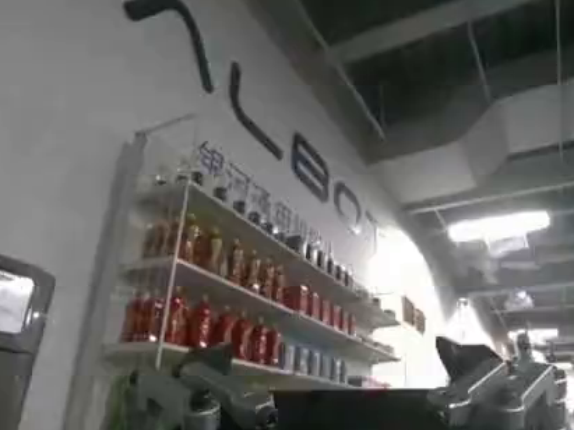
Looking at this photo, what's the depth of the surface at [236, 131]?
approximately 2936 millimetres
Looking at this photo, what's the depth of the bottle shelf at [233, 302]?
approximately 2064 millimetres
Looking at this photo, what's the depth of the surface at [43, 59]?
approximately 1847 millimetres
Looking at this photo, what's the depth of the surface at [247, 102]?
approximately 3130 millimetres
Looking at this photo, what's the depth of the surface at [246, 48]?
approximately 3247 millimetres
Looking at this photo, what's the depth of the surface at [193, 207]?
approximately 1958 millimetres
